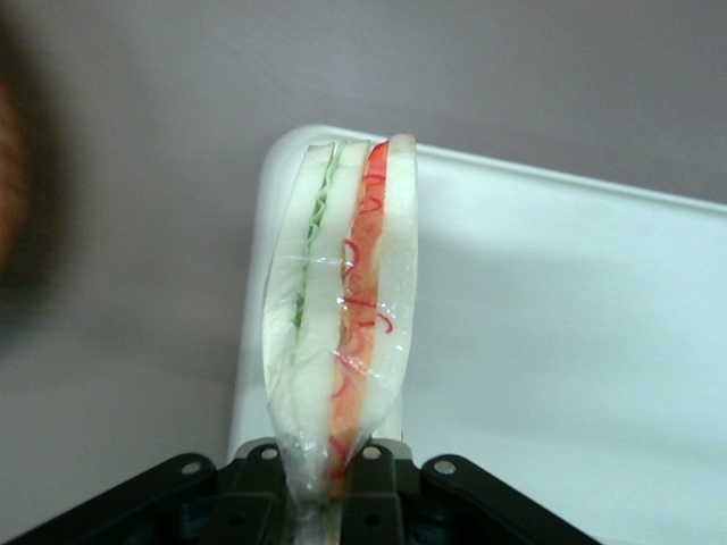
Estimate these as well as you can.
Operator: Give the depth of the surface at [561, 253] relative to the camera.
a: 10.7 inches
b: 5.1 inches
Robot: a
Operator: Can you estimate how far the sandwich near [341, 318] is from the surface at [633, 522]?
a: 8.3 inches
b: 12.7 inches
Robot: b
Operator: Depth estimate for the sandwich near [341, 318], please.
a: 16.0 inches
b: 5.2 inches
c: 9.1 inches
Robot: b
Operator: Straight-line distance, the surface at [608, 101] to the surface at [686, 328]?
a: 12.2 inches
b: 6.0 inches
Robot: b
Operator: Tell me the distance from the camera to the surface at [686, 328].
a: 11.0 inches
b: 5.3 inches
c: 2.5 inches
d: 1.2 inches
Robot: a
